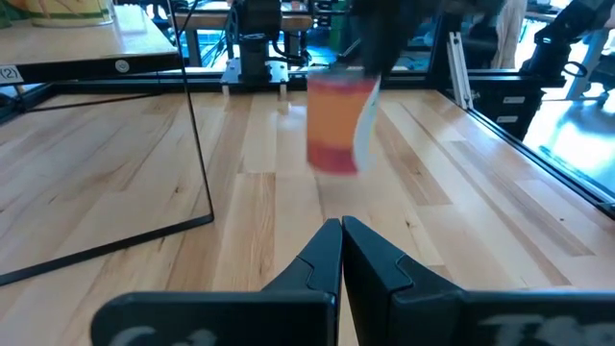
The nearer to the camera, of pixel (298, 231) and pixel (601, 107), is pixel (298, 231).
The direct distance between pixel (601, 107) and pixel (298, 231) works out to 379 cm.
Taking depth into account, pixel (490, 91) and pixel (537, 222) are 42 cm apart.
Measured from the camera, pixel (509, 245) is 26 cm away.
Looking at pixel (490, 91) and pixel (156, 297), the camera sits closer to pixel (156, 297).
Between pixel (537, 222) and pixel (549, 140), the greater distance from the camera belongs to pixel (549, 140).
